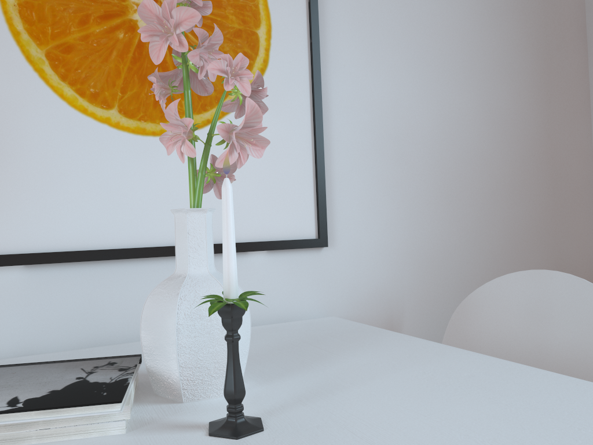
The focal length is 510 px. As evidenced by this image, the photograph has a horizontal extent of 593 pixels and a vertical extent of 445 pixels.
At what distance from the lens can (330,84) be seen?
126cm

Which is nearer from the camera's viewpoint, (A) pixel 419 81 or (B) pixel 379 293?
(B) pixel 379 293

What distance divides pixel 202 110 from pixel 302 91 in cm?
25

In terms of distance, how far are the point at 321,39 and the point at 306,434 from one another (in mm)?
982

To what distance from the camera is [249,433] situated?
1.71 ft

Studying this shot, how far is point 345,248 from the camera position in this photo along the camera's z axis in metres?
1.26

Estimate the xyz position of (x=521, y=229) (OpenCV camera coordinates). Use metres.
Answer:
(0.72, 0.04, 1.53)

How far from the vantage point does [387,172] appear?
4.33 ft

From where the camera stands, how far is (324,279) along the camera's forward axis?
1227 millimetres

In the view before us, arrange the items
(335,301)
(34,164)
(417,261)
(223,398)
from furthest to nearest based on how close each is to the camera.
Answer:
1. (417,261)
2. (335,301)
3. (34,164)
4. (223,398)

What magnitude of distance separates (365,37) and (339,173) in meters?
0.36

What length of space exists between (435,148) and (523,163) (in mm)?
348

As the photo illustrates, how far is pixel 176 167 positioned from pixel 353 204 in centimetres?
45

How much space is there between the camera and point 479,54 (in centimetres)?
149

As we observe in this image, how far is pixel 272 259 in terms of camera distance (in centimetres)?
117

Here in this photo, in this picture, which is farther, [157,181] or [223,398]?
[157,181]

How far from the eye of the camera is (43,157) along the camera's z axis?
958mm

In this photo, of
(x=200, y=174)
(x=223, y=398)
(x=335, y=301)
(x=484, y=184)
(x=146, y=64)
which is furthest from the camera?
(x=484, y=184)

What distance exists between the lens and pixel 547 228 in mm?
1585

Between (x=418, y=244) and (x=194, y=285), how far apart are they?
854 mm

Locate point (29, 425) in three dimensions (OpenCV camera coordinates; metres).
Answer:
(-0.26, 0.21, 0.52)

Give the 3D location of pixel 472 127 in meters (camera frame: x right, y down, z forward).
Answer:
(0.55, -0.26, 1.46)

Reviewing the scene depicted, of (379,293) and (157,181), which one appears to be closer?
(157,181)
